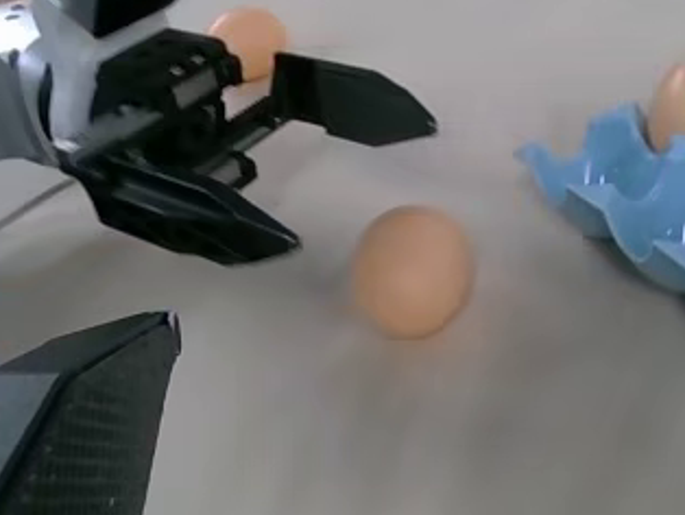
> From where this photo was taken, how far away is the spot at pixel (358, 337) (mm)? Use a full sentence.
The distance from the camera to the spot at pixel (358, 337) is 304 mm.
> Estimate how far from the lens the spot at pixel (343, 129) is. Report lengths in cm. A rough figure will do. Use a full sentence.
Measured from the camera, the spot at pixel (343, 129) is 34 cm away.
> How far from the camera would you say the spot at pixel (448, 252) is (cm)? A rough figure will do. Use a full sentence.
The range from the camera to the spot at pixel (448, 252) is 28 cm.
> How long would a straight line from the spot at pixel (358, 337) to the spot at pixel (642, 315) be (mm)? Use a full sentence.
A string stretched from the spot at pixel (358, 337) to the spot at pixel (642, 315) would measure 98 mm.
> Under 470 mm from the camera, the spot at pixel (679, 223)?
Yes.
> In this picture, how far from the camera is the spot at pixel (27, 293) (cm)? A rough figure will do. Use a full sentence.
The spot at pixel (27, 293) lies at roughly 37 cm from the camera.
